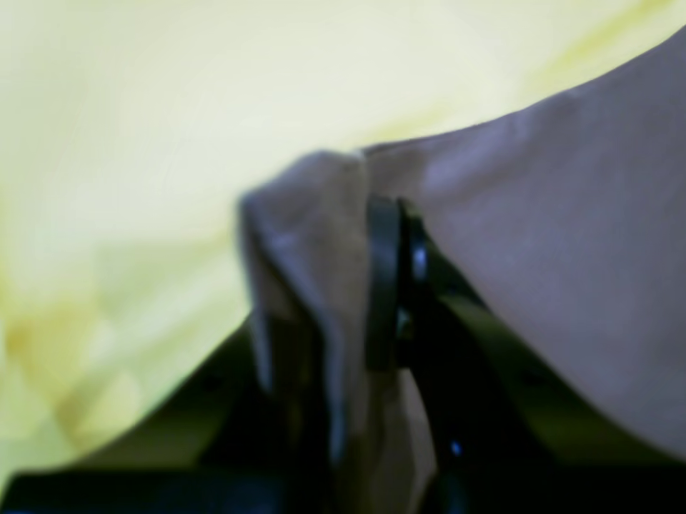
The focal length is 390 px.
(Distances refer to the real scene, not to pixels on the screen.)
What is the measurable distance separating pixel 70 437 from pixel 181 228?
0.082 metres

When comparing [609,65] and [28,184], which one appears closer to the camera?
[28,184]

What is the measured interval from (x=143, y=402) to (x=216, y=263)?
0.181ft

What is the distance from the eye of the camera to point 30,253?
0.148m

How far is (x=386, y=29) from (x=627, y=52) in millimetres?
149

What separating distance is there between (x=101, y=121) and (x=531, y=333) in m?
0.202

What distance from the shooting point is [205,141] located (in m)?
0.171

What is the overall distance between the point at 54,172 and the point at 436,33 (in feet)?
0.642

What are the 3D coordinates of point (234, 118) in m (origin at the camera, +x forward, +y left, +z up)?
(0.177, 0.048, 0.062)

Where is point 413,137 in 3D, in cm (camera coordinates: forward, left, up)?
(18.2, -3.4, 5.7)

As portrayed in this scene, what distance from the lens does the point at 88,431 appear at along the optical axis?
140 mm

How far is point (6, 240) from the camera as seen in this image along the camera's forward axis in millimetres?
148

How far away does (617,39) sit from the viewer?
229 mm

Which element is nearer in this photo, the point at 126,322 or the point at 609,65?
the point at 126,322

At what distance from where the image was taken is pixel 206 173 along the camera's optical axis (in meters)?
0.167

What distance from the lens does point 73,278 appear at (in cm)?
14.8

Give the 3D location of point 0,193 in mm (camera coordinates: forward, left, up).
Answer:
(153, 127, 24)

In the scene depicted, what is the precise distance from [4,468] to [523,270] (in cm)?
20.7

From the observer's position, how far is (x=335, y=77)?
194 millimetres

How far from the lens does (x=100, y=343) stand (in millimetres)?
144
